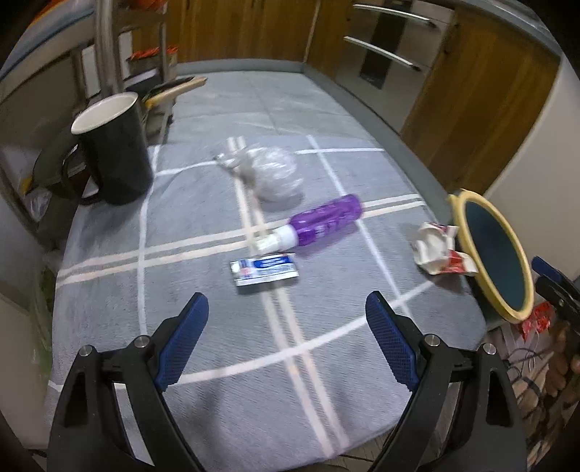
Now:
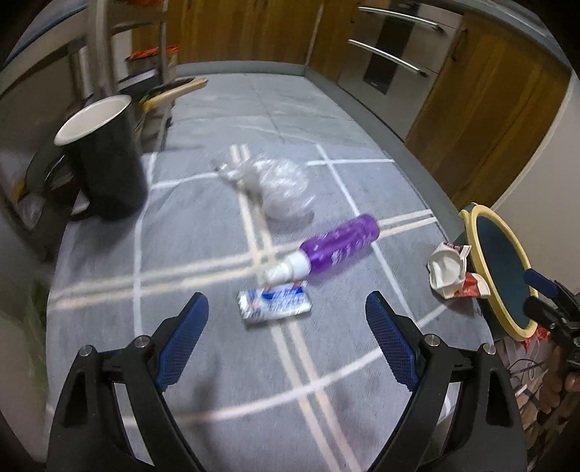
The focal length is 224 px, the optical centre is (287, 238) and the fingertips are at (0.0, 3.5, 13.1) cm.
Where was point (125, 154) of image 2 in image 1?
[133, 144]
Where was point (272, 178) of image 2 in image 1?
[263, 162]
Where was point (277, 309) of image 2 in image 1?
[266, 276]
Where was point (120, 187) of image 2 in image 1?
[128, 174]
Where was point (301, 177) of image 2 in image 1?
[289, 160]
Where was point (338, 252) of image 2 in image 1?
[323, 227]
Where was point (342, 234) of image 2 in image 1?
[327, 211]
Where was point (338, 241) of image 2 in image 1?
[324, 217]
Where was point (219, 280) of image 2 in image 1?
[215, 252]
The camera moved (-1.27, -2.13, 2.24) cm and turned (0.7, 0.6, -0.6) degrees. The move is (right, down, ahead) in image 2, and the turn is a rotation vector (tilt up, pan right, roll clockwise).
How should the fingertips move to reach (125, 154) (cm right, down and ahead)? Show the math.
Match in image 1: (133, 144)
Lens distortion: too large to triangulate
Depth: about 15.4 cm
Right of the camera: about -14.8 cm
Down from the camera: about -7.7 cm
From the fingertips = (right, down, depth) - fingertips = (-14.8, -7.7, 15.4) - (0.0, 3.5, 13.1) = (-14.8, -11.2, 2.3) cm
Between the fingers? no
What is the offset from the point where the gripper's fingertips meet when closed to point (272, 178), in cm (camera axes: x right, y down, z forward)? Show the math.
Match in image 1: (263, 162)
Lens distortion: too large to triangulate
Depth: about 20.4 cm
Right of the camera = (x - centre x) * depth / focal length = (272 - 287) * 20.4 / 224 = -1.4 cm
Down from the camera = (y - centre y) * depth / focal length = (178 - 238) * 20.4 / 224 = -5.5 cm
From the fingertips = (right, down, depth) - fingertips = (-1.4, -5.5, 20.4) - (0.0, 3.5, 13.1) = (-1.4, -9.0, 7.3) cm
Between the fingers? no
